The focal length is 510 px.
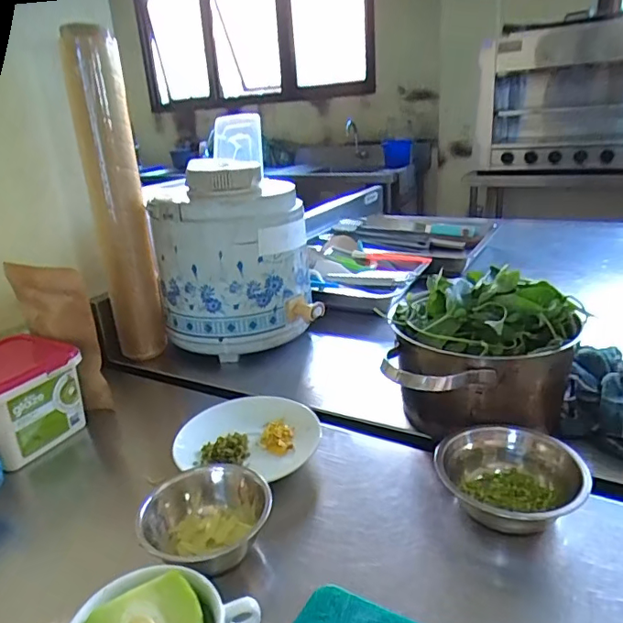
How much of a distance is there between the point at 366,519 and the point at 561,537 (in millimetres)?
166

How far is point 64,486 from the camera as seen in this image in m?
0.621

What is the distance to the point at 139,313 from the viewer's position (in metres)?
0.795

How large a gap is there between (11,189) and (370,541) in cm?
71.7

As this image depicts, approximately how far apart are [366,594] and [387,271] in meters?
0.683

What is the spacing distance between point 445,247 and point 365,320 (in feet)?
1.708

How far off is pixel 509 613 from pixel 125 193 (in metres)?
0.664

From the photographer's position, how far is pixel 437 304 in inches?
24.86

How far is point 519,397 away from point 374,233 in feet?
2.915

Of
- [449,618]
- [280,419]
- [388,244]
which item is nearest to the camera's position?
[449,618]

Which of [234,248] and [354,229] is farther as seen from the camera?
[354,229]

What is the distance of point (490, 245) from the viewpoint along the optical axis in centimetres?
134.8

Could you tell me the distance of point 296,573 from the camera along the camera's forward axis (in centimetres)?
42.7

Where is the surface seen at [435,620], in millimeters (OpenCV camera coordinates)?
(91, 228, 378)

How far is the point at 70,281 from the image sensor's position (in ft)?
1.999

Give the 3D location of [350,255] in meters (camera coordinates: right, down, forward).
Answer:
(0.082, -0.119, 1.089)

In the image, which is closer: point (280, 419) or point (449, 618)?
point (449, 618)

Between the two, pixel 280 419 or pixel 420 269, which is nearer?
pixel 280 419

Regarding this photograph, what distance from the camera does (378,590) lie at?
39.9 centimetres

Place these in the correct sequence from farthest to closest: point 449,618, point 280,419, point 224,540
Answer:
point 280,419 → point 224,540 → point 449,618

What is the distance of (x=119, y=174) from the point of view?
71.3 cm

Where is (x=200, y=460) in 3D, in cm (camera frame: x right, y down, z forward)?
(-11.8, 15.8, 54.6)

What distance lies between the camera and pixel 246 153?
187.2 cm
